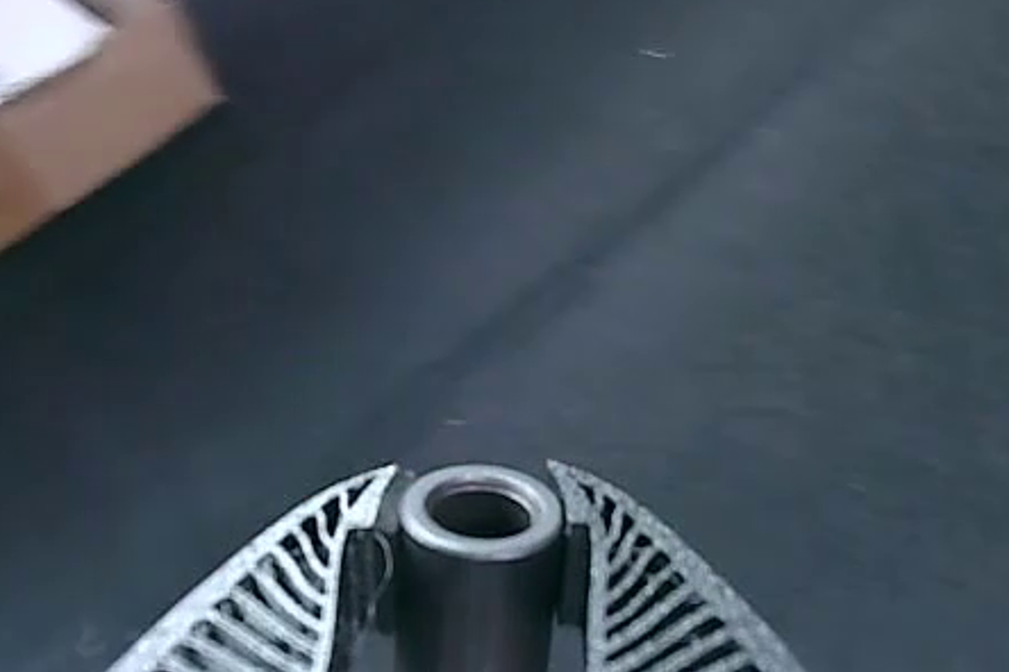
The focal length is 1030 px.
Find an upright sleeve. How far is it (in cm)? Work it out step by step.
Location: (473, 648)
Edge pixels: (387, 629), (550, 635)
Size in the image = sqrt((550 - 387)^2 + (635 - 629)^2) = 163 px
Real size: about 2.0 cm
Distance from the camera = focal length * real size / size in the image = 1030 * 2.0 / 163 = 12.6 cm
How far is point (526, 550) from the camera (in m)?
0.117
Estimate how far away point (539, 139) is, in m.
0.377
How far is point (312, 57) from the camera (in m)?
0.444
